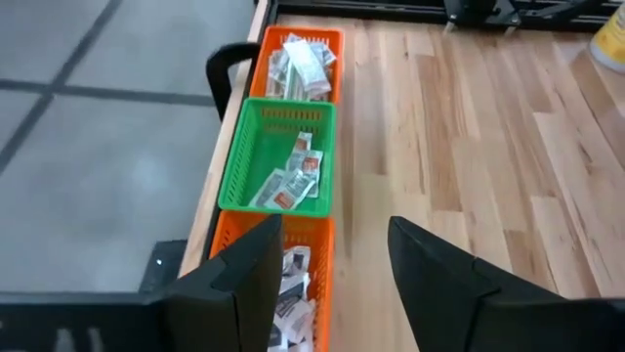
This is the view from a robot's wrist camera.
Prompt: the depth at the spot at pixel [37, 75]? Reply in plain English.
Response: The distance from the camera to the spot at pixel [37, 75] comes out to 1.669 m.

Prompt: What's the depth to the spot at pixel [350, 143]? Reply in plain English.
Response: The spot at pixel [350, 143] lies at roughly 0.431 m from the camera.

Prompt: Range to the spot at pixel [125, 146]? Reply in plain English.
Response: The spot at pixel [125, 146] lies at roughly 1.441 m from the camera.

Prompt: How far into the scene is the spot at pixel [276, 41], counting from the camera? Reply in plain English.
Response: Judging by eye, the spot at pixel [276, 41] is 0.468 m from the camera.

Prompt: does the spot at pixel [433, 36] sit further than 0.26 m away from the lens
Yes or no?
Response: Yes.

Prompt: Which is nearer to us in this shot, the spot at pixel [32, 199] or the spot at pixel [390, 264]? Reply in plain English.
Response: In the comparison between the spot at pixel [32, 199] and the spot at pixel [390, 264], the closer to the camera is the spot at pixel [390, 264].

